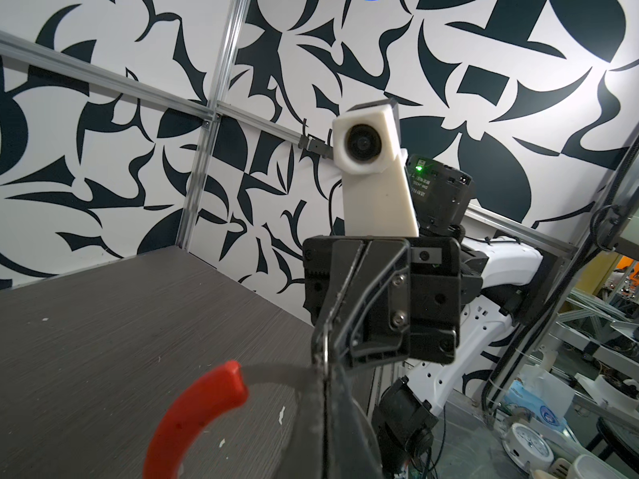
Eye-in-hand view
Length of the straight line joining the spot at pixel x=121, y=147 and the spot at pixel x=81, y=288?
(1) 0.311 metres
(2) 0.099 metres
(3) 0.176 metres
1
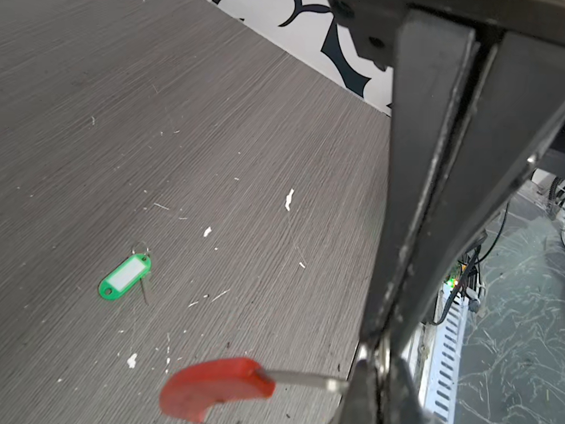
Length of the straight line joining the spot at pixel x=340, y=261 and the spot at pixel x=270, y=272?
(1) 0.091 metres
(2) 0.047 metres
1
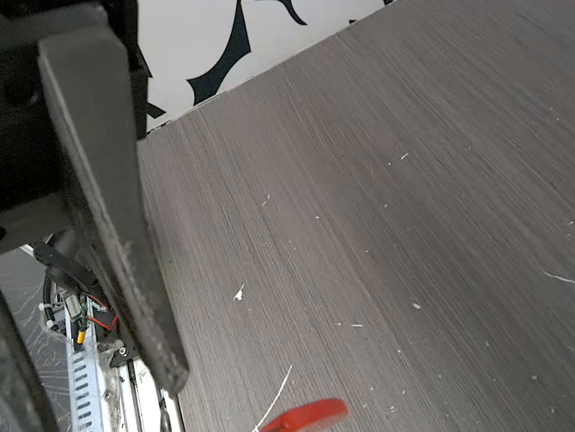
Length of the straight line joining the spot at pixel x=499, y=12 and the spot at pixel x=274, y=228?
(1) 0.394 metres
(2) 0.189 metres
1
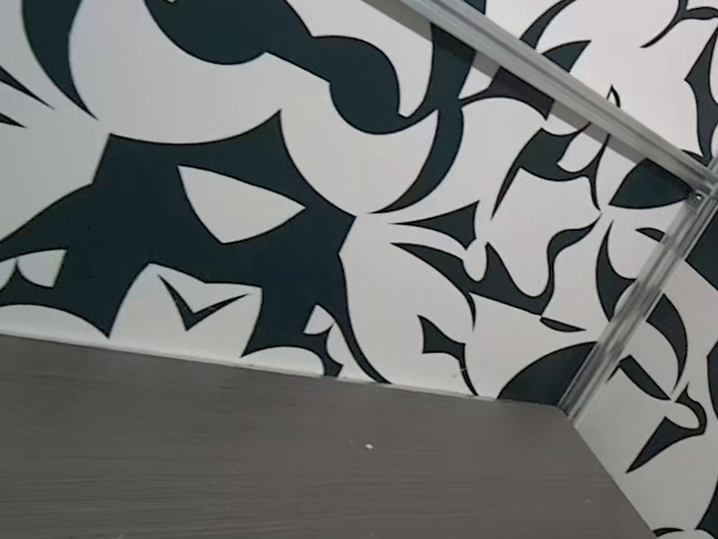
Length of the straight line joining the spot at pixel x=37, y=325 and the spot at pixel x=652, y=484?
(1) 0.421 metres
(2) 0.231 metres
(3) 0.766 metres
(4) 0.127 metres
3
